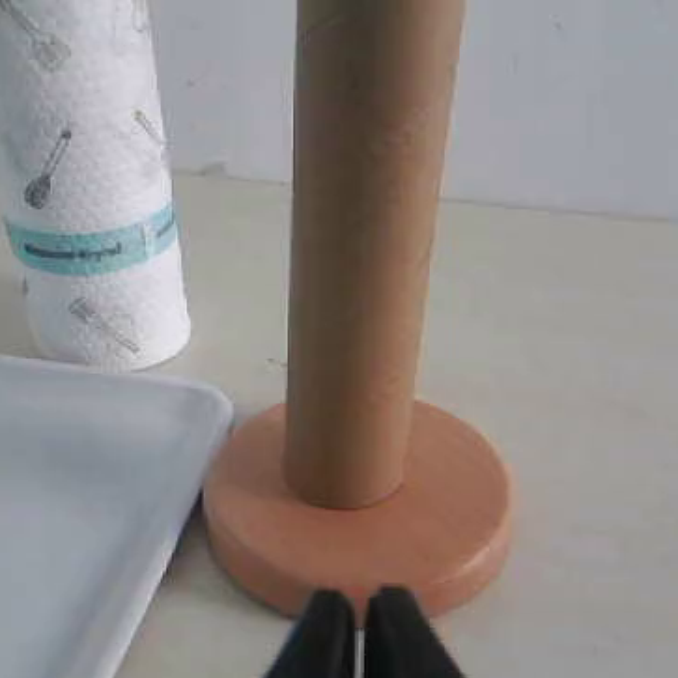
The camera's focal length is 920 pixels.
Where would you grab the paper towel roll, its right or left side, to pull it out toward the nearest side edge of the image? -> left
After a horizontal flip of the picture, would the brown cardboard tube sit further to the left or right than the paper towel roll? -> left
